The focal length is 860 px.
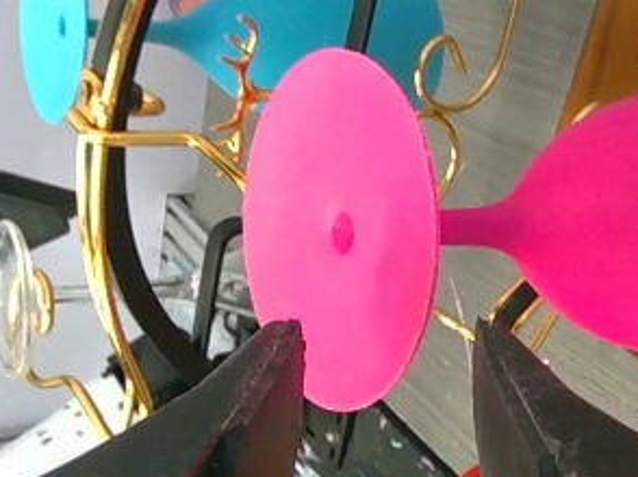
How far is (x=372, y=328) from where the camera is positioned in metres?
0.165

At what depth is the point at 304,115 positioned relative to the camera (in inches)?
7.07

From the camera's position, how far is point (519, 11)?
49.5 centimetres

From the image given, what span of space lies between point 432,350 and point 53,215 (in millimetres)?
266

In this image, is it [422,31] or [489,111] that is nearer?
[422,31]

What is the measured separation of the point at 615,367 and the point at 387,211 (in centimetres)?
33.7

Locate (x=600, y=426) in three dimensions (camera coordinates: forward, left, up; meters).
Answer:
(0.092, -0.031, -0.021)

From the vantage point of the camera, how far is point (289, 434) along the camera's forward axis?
0.434ft

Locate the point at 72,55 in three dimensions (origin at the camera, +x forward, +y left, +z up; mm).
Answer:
(334, 93, 70)

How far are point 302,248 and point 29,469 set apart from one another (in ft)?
1.715

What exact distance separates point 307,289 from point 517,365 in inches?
2.88

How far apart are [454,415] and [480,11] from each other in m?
0.267

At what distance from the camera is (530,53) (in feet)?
1.608

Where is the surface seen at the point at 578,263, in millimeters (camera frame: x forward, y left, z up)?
(211, -66, -6)

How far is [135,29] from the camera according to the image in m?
0.244

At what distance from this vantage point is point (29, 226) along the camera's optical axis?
48.0cm

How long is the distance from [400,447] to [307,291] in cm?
48.0

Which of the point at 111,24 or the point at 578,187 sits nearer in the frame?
the point at 578,187

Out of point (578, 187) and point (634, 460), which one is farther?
point (578, 187)

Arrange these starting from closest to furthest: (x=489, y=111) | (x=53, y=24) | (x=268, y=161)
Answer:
(x=268, y=161) → (x=53, y=24) → (x=489, y=111)

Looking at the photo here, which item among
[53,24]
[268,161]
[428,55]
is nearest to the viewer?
[268,161]

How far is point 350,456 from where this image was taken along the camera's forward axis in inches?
27.26

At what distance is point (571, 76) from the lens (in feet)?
1.519
